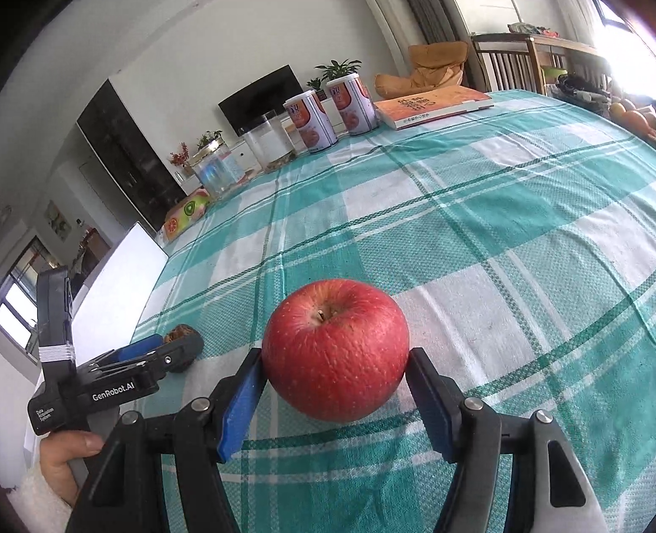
Depth comparison between pixel [165, 146] and pixel [214, 434]: which is farther? Pixel [165, 146]
Determine the distance from the round red apple at [335, 349] to pixel [190, 108]. Round it. Write numbers in words. Three hundred twenty-five centimetres
I'd like the distance from the camera to the round red apple at [335, 349]. Round it. Write numbers in words. Nine centimetres
Tell me the distance from the camera to pixel [424, 317]. Round it. Write numbers in words. Fourteen centimetres
Need the closer of pixel [172, 125] and pixel [426, 485] to the camera. Pixel [426, 485]
How far off is pixel [424, 317] from pixel [426, 485]? Round it. Write numbers in words. Nine centimetres
